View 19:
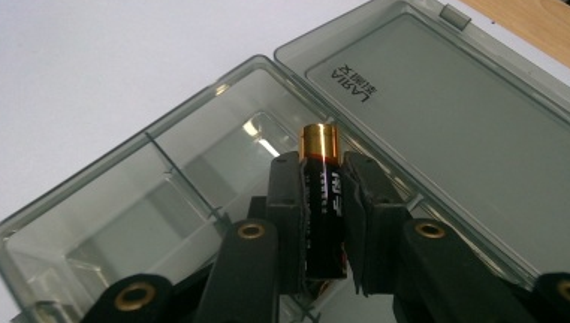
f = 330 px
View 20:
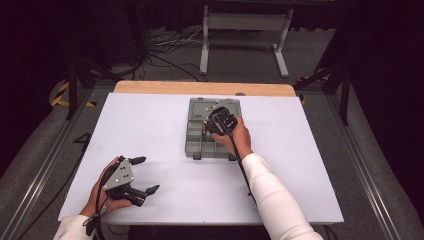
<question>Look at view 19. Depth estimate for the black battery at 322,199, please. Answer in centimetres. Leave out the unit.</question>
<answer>9.0</answer>
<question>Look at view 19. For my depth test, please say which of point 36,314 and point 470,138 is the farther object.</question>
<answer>point 470,138</answer>
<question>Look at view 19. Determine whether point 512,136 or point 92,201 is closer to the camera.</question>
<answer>point 92,201</answer>
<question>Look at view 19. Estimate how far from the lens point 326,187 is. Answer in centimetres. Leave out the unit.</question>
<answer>9.1</answer>
